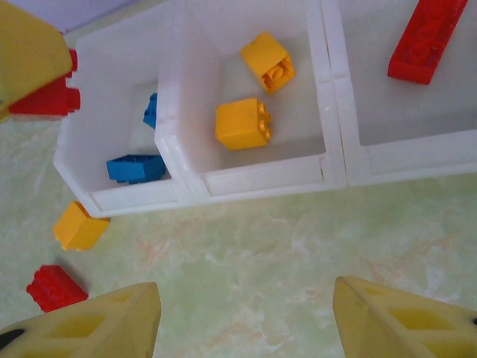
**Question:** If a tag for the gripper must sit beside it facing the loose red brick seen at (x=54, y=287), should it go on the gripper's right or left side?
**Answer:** left

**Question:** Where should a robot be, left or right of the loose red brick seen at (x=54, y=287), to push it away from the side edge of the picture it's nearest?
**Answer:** left

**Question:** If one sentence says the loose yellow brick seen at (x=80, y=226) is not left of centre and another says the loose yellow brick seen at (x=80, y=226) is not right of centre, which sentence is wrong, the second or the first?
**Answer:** the first

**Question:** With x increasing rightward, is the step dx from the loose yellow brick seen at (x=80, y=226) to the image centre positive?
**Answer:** yes

